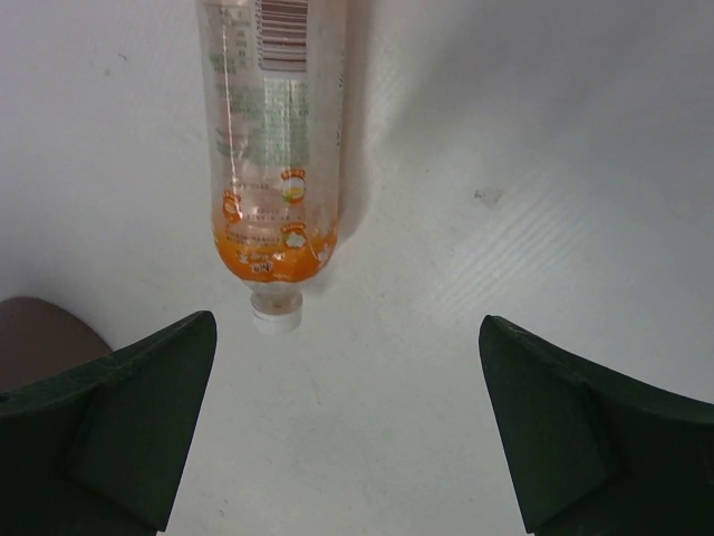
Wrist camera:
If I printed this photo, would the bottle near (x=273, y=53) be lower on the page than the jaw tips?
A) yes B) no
B
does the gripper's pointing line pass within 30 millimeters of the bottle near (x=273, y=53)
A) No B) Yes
A
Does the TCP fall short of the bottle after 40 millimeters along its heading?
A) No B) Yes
B
